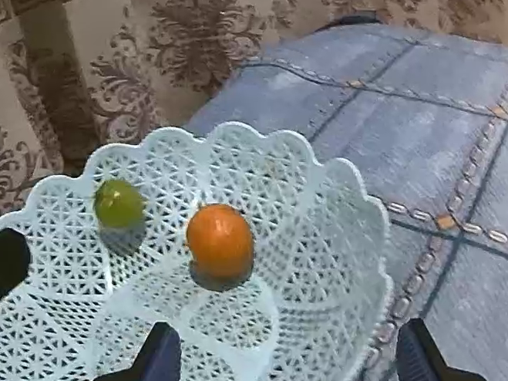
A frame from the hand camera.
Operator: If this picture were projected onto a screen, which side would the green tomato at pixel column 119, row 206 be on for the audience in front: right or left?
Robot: left
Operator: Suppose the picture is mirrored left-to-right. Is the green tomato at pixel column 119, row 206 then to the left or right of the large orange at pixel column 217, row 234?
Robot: right
